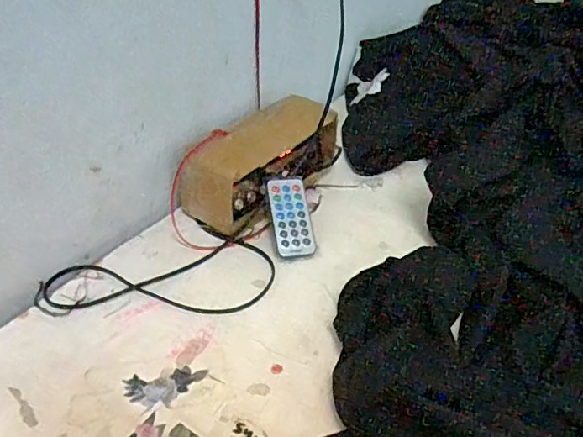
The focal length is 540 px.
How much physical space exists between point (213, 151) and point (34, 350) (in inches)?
9.42

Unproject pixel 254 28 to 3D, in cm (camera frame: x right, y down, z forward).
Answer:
(-4.1, -20.7, 58.7)

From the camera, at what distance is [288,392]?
16.49 inches

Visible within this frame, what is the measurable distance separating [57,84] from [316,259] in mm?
277

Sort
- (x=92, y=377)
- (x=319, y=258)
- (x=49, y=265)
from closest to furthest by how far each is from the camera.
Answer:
1. (x=92, y=377)
2. (x=49, y=265)
3. (x=319, y=258)

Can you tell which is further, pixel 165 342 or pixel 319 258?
pixel 319 258

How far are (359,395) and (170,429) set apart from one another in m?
0.145

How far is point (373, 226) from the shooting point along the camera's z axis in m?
0.574

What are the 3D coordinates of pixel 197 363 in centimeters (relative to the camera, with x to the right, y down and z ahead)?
(-7.6, 11.7, 43.5)

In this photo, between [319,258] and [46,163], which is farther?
[319,258]

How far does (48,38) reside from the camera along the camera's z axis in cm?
41.6

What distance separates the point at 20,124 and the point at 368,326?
323 mm

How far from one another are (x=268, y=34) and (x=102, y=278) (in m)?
0.325

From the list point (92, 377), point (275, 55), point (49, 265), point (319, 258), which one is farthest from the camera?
point (275, 55)

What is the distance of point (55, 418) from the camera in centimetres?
39.2

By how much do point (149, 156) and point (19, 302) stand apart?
0.179m

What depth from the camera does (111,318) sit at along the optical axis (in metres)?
0.461

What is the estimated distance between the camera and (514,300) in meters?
0.470

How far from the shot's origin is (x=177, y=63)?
0.521 m

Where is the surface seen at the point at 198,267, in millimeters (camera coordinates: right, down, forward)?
(-89, 47, 517)

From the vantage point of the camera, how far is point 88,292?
477 millimetres

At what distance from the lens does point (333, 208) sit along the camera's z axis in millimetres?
593
